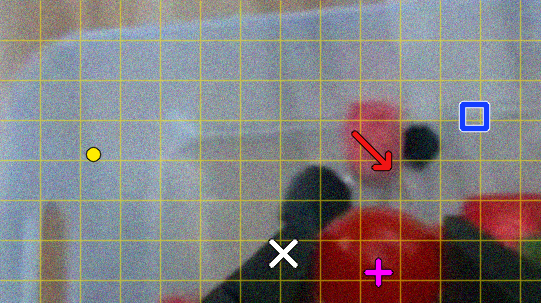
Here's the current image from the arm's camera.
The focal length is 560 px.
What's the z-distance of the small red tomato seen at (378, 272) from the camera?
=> 94 mm
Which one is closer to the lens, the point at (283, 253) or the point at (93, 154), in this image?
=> the point at (283, 253)
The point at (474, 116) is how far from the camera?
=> 202 mm
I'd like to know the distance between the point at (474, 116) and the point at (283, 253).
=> 140 mm
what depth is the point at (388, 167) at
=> 192 mm
